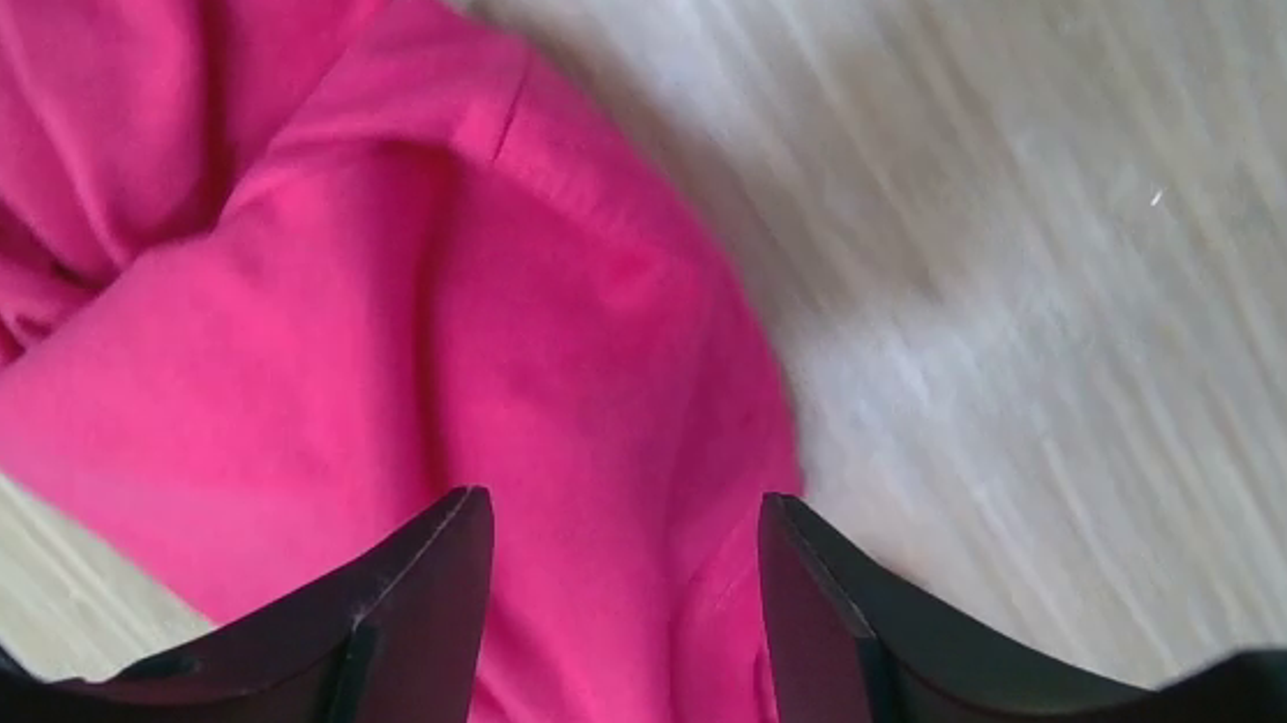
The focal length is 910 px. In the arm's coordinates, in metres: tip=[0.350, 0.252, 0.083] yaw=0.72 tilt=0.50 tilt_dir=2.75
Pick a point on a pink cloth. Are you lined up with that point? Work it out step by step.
Pink cloth: at (313, 262)
Spot straight below the gripper: (672, 403)
Offset right in the picture: about -0.066 m
Offset up in the picture: about 0.031 m
Picture right, in the arm's axes = (cos(yaw), sin(yaw)) = (cos(0.72), sin(0.72)) = (0.752, 0.659)
Picture up, in the arm's axes = (-sin(yaw), cos(yaw)) = (-0.659, 0.752)
Move = offset right * picture right + offset up * picture up = -0.066 * (0.752, 0.659) + 0.031 * (-0.659, 0.752) = (-0.070, -0.020) m
Target = tip + move = (0.350, 0.252) + (-0.070, -0.020) = (0.280, 0.232) m
Distance to move = sqrt((-0.070)^2 + (-0.020)^2) = 0.073 m
Lined up (within 0.02 m)? 0.073 >= 0.02, so no
